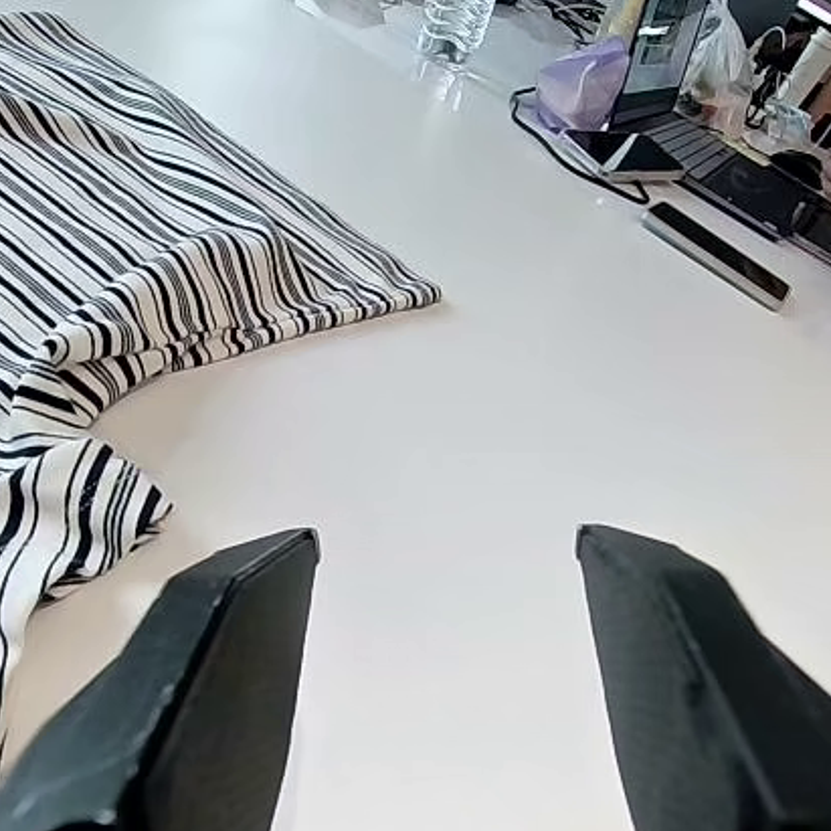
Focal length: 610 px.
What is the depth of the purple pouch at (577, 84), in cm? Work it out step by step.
Actual size ≈ 9.0 cm
Edge pixels: (539, 86), (624, 82)
Size in the image = √((624 - 539)² + (86 - 82)²) = 85 px
Distance = focal length × actual size / size in the image = 610 × 9.0 / 85 = 64.6 cm
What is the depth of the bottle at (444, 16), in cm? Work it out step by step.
Actual size ≈ 6.8 cm
Edge pixels: (422, 12), (486, 25)
Size in the image = √((486 - 422)² + (25 - 12)²) = 65 px
Distance = focal length × actual size / size in the image = 610 × 6.8 / 65 = 63.8 cm
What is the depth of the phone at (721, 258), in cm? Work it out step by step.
Actual size ≈ 14.6 cm
Edge pixels: (648, 210), (785, 300)
Size in the image = √((785 - 648)² + (300 - 210)²) = 164 px
Distance = focal length × actual size / size in the image = 610 × 14.6 / 164 = 54.3 cm
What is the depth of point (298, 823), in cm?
16.3
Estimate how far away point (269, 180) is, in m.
0.362
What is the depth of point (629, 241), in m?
0.523
